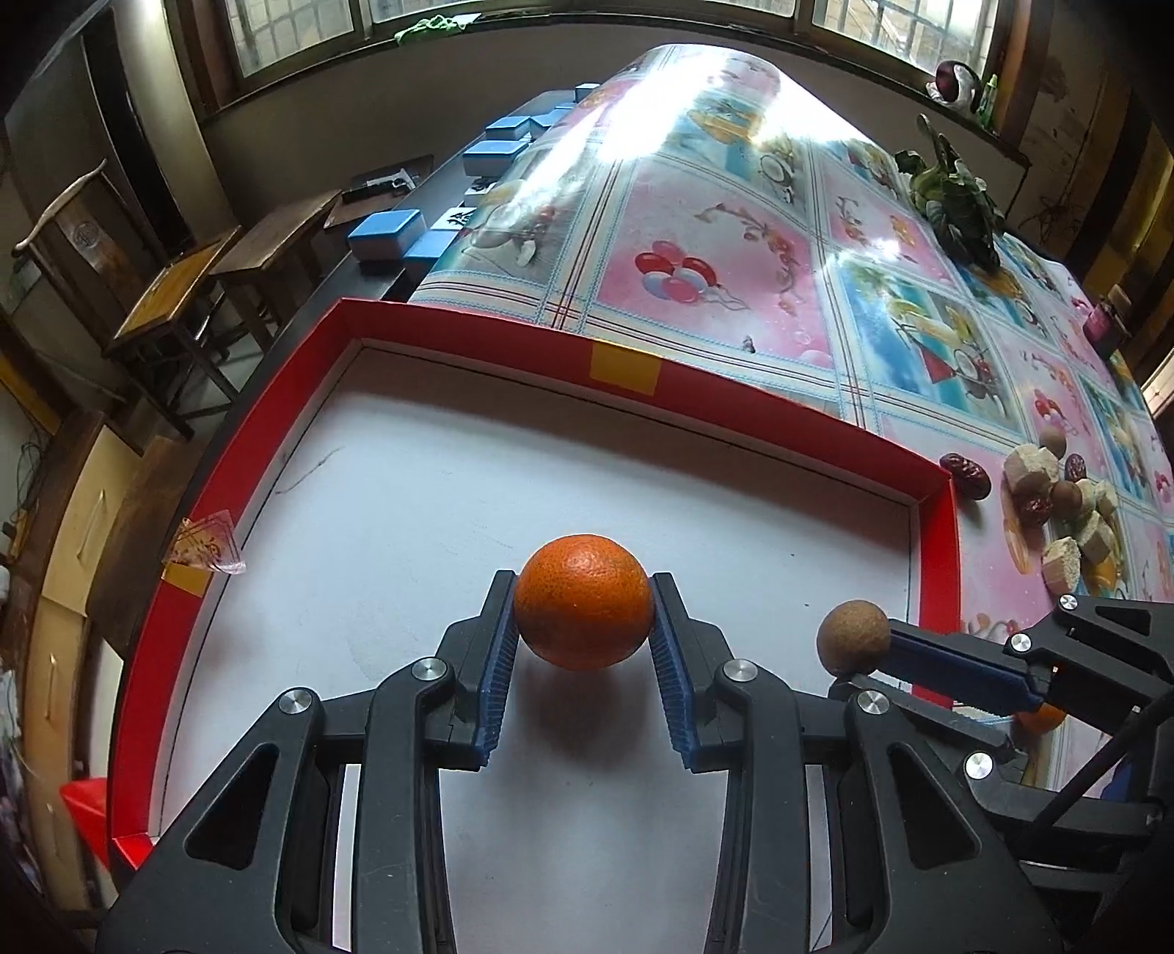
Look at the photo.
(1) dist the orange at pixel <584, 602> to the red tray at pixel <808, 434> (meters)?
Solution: That's roughly 0.106m.
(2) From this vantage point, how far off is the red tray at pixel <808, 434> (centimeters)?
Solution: Approximately 15.0cm.
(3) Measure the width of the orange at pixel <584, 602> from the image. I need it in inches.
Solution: Approximately 1.3in.
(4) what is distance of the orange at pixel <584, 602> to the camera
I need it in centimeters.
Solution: The depth is 9.8cm.
